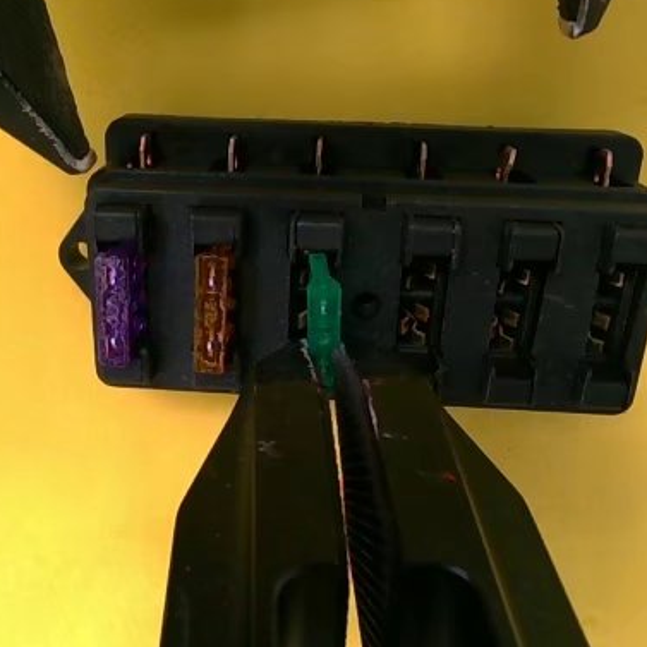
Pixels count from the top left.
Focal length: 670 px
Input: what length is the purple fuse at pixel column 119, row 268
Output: About 20 millimeters.
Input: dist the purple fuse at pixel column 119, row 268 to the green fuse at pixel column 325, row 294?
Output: About 32 millimeters.
